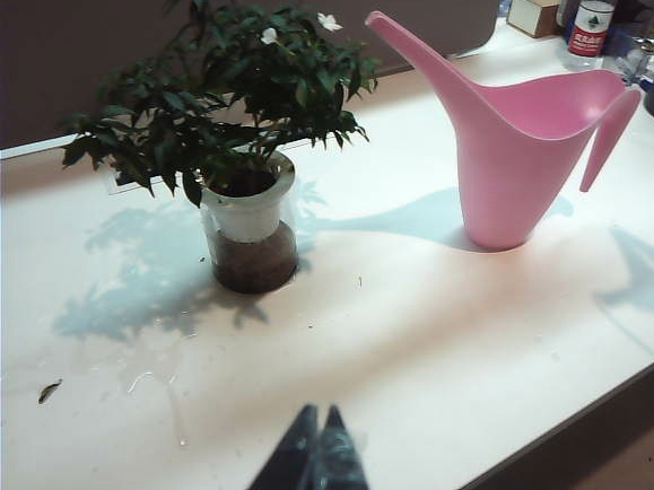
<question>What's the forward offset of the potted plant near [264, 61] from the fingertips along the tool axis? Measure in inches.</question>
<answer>13.6 inches more.</answer>
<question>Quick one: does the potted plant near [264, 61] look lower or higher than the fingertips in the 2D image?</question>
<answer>The potted plant near [264, 61] is higher in the 2D image.</answer>
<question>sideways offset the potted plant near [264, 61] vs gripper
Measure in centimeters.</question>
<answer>It's 7.7 centimeters to the left.</answer>
